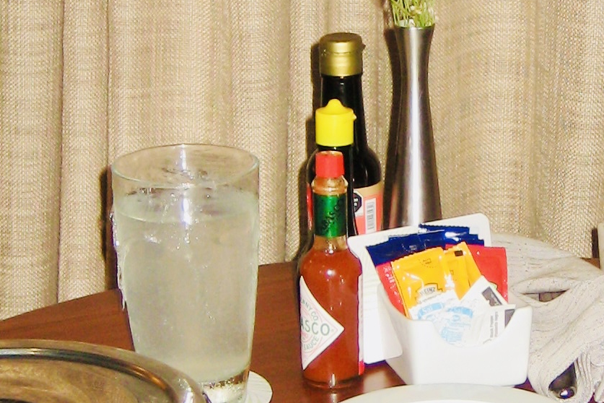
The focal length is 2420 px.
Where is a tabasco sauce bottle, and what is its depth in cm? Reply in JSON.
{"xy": [329, 284], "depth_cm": 138.0}
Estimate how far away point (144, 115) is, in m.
1.801
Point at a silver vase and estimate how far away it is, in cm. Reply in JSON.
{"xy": [410, 132], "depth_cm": 152.0}
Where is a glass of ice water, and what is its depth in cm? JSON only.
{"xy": [190, 258], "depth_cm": 134.7}
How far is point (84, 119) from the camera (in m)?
1.794
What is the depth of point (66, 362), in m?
1.283
